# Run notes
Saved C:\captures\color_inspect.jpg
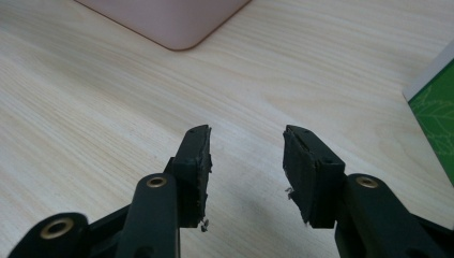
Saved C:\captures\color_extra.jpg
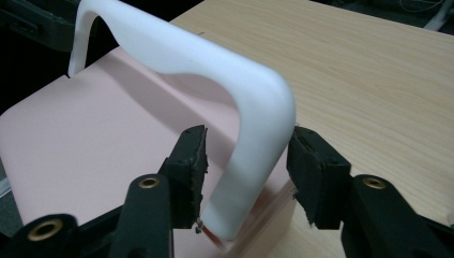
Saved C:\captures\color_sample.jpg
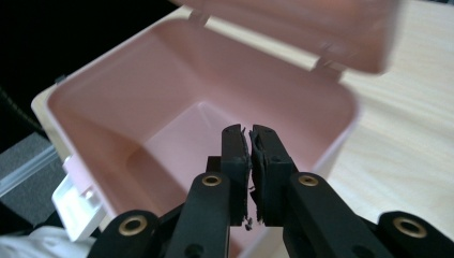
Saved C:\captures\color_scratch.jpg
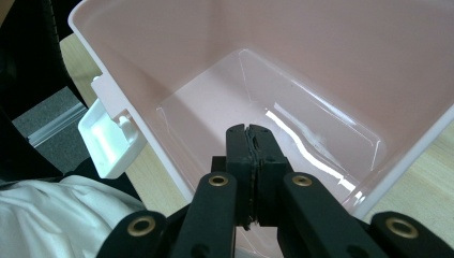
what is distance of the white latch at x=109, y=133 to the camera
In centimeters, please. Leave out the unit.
12.6

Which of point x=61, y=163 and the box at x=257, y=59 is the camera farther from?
point x=61, y=163

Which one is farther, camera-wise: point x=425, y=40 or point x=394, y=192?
point x=394, y=192

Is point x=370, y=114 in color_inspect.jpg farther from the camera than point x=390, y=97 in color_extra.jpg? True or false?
false

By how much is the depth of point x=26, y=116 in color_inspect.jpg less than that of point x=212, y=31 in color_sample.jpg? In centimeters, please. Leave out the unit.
6.2

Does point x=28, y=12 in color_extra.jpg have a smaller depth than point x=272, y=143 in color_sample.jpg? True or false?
false

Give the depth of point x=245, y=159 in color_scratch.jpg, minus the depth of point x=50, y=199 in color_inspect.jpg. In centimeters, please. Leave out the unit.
-5.3

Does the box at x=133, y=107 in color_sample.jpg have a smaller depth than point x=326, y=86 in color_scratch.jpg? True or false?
false

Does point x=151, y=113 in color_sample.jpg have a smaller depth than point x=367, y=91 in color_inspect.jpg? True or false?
false

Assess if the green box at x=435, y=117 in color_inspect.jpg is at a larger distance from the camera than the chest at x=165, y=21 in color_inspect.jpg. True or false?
false

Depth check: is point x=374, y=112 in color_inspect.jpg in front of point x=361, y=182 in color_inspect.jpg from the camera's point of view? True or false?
false

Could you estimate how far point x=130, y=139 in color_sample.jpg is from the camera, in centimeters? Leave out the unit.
28.9

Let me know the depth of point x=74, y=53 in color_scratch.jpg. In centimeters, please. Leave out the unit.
37.3

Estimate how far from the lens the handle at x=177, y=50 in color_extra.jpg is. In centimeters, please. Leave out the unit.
11.1

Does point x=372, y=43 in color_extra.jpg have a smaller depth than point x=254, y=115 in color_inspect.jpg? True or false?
false

